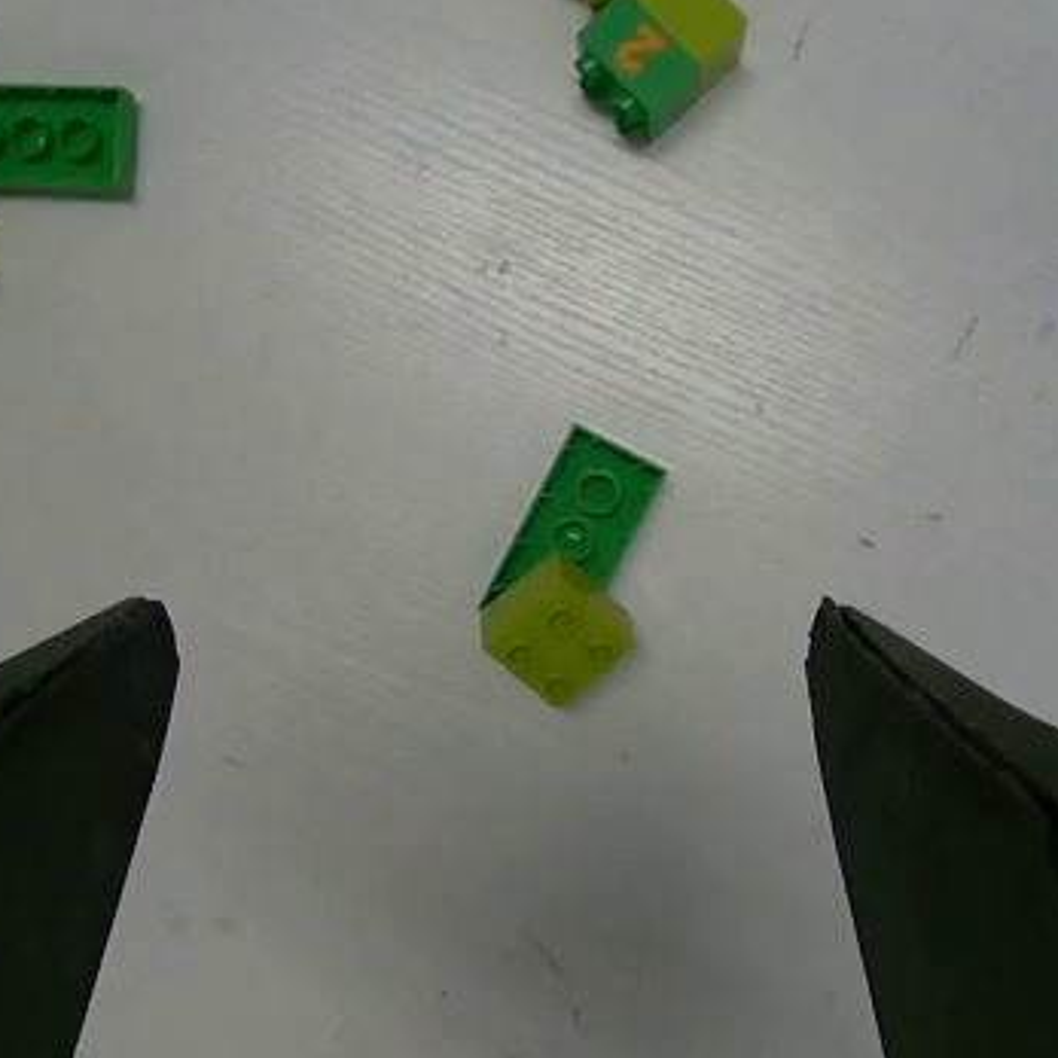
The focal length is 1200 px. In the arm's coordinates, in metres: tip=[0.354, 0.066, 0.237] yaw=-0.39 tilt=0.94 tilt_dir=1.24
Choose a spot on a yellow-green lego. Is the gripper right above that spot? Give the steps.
Yellow-green lego: at (556, 629)
Spot straight below the gripper: (574, 588)
Gap right in the image ≈ -0.006 m
Gap up in the image ≈ -0.012 m
Image right, in the arm's axes = (cos(yaw), sin(yaw)) = (cos(-0.39), sin(-0.39)) = (0.925, -0.380)
Image up, in the arm's axes = (-sin(yaw), cos(yaw)) = (0.380, 0.925)
Move = gap right · image right + gap up · image up = -0.006 · (0.925, -0.380) + (-0.012) · (0.380, 0.925) = (-0.010, -0.009) m
Goal = tip + move = (0.354, 0.066) + (-0.010, -0.009) = (0.344, 0.057) m
Length of the move = √((-0.010)² + (-0.009)²) = 0.013 m
Lined up (within 0.02 m)? 0.013 < 0.02, so yes
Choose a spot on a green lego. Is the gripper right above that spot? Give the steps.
Green lego: at (1, 141)
Spot straight below the gripper: (574, 588)
Gap right in the image ≈ -0.187 m
Gap up in the image ≈ 0.140 m
Image right, in the arm's axes = (cos(yaw), sin(yaw)) = (cos(-0.39), sin(-0.39)) = (0.925, -0.380)
Image up, in the arm's axes = (-sin(yaw), cos(yaw)) = (0.380, 0.925)
Move = gap right · image right + gap up · image up = -0.187 · (0.925, -0.380) + 0.140 · (0.380, 0.925) = (-0.120, 0.201) m
Goal = tip + move = (0.354, 0.066) + (-0.120, 0.201) = (0.234, 0.267) m
Length of the move = √((-0.120)² + 0.201²) = 0.234 m
Lined up (within 0.02 m)? 0.234 ≥ 0.02, so no
